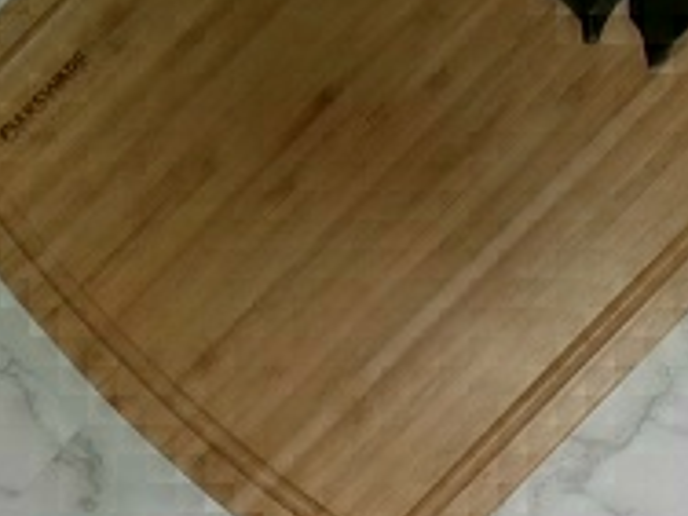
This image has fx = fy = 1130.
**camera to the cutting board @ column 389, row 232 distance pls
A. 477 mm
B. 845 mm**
A

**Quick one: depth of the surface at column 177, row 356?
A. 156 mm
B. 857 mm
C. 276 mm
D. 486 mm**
D

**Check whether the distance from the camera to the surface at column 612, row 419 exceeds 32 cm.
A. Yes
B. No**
A

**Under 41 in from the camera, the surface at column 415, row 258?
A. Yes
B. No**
A

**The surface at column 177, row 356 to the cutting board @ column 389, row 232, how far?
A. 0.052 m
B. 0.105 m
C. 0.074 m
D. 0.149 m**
B

